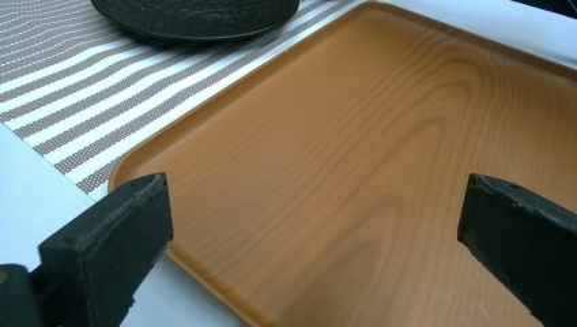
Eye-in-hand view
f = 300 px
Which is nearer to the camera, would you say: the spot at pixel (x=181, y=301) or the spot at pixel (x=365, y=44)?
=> The spot at pixel (x=181, y=301)
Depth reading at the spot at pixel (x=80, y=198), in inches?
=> About 6.6 inches
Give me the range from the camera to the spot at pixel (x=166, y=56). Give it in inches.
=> About 10.4 inches
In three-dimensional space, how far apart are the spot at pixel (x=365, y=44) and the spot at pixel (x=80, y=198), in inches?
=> About 11.3 inches
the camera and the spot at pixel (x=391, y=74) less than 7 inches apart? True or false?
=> False
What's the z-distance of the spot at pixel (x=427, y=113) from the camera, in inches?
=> About 9.7 inches
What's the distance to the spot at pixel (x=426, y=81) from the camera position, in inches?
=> About 11.0 inches
